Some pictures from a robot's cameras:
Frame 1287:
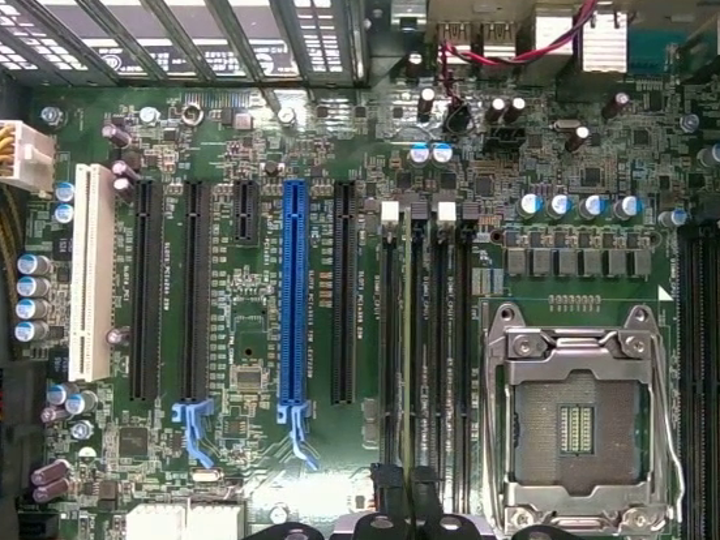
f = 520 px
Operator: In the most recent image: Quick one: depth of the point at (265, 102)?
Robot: approx. 22.3 centimetres
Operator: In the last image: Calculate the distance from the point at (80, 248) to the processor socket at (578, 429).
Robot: approx. 21.3 centimetres
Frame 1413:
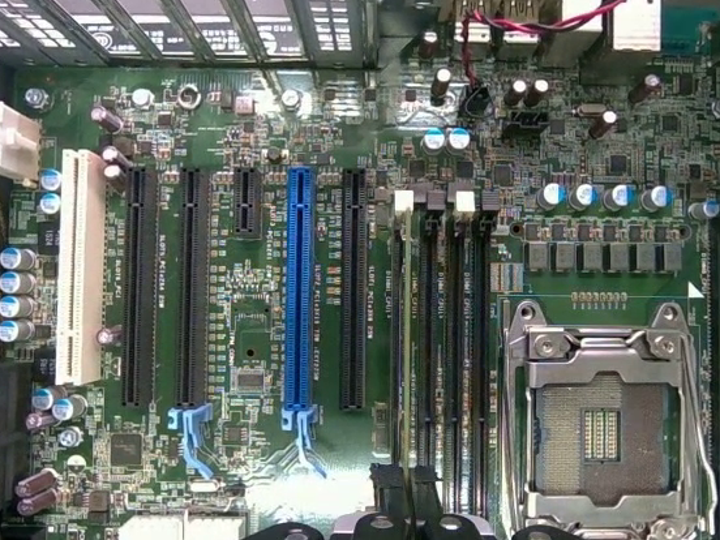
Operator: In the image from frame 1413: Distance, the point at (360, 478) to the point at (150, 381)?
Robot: approx. 8.9 centimetres
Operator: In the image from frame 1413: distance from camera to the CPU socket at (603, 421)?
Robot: approx. 19.0 centimetres
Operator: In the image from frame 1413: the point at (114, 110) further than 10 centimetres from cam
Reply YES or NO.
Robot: YES
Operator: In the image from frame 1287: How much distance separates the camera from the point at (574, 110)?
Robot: approx. 21.8 centimetres
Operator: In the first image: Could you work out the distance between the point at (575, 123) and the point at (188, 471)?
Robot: approx. 21.8 centimetres
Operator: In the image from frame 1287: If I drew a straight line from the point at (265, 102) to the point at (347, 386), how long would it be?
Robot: approx. 12.5 centimetres
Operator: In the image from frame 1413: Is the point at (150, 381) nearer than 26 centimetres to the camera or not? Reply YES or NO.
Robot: YES
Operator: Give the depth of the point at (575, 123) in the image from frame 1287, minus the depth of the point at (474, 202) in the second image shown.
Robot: 3.2 centimetres
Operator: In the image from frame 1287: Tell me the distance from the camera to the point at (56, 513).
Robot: approx. 21.2 centimetres
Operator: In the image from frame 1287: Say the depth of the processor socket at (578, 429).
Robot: approx. 20.4 centimetres
